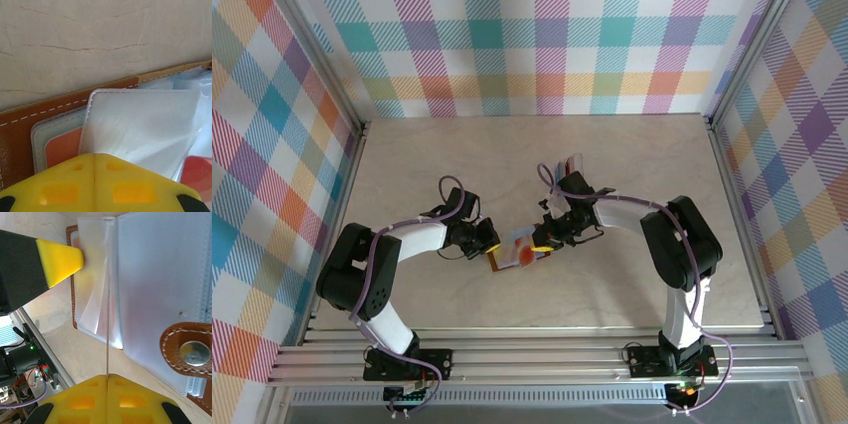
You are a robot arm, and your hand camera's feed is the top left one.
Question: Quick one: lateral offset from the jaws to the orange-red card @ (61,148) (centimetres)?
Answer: 1.0 centimetres to the left

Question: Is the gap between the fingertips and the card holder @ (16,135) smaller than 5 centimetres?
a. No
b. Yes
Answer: b. Yes

